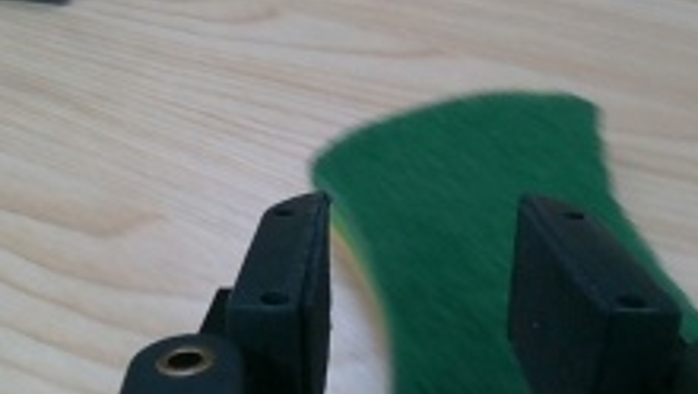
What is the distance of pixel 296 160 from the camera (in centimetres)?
21.5

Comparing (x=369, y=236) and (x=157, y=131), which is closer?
(x=369, y=236)

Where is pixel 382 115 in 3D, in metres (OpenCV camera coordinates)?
(0.011, -0.026, 0.223)

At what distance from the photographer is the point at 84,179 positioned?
0.22m

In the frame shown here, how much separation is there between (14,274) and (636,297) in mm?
178

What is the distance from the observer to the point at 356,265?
0.19 m

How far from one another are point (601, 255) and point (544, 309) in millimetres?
11

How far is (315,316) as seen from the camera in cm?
8.2

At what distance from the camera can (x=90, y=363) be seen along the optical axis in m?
0.18

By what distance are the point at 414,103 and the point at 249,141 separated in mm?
54

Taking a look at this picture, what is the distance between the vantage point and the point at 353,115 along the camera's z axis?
0.736 ft

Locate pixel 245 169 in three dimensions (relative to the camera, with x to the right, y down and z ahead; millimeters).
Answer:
(-32, -8, 214)

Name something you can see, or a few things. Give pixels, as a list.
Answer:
- sponge (474, 243)

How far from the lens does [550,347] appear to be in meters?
0.09

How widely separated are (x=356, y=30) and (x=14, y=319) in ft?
0.48

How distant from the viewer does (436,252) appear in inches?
7.17

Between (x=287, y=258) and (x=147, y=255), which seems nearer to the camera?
(x=287, y=258)

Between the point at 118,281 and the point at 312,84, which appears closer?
the point at 118,281
